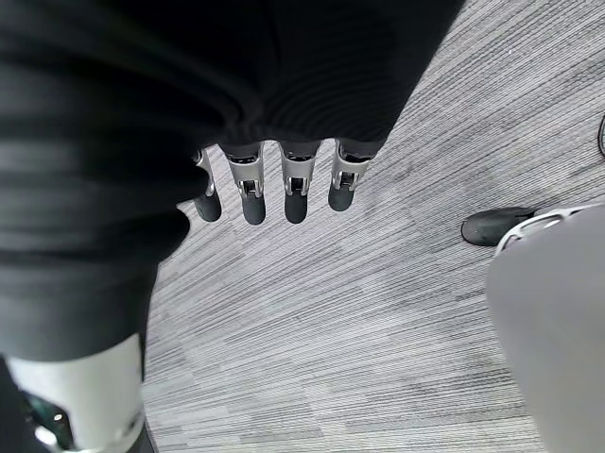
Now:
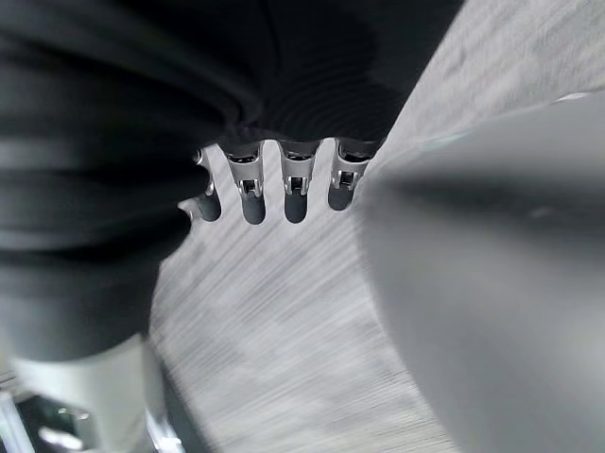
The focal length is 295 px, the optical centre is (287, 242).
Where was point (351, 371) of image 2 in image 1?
[280, 386]
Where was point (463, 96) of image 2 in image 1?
[396, 195]
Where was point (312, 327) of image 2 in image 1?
[254, 344]
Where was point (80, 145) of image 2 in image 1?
on the gripper
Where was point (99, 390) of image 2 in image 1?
on the gripper
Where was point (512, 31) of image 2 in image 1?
[441, 155]
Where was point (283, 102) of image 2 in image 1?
on the gripper
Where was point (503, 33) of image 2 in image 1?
[434, 154]
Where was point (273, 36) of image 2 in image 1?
on the gripper
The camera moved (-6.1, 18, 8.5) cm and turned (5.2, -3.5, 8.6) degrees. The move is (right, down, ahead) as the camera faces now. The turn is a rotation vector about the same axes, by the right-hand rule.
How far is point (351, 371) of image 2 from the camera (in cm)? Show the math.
In image 1: (280, 386)
Lens distortion: small
Without the rotation = (280, 386) rotated by (-5.2, 3.5, -8.6) degrees = (323, 419)
Disparity in y = 419 - 371 = 48 px
Pixels from centre = 419 - 242 = 177 px
Depth = (focal length * move down - pixels from centre * move ahead) / disparity = (295 * 18 - 177 * 8.5) / 48 = (5310 - 1504.5) / 48 = 3805.5 / 48 = 79.3 cm
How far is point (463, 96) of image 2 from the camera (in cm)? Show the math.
In image 1: (396, 195)
Lens distortion: small
Without the rotation = (396, 195) rotated by (-5.2, 3.5, -8.6) degrees = (409, 204)
Disparity in y = 204 - 96 = 108 px
Pixels from centre = 204 - 242 = -38 px
Depth = (focal length * move down - pixels from centre * move ahead) / disparity = (295 * 18 - (-38) * 8.5) / 108 = (5310 - (-323)) / 108 = 5633 / 108 = 52.2 cm
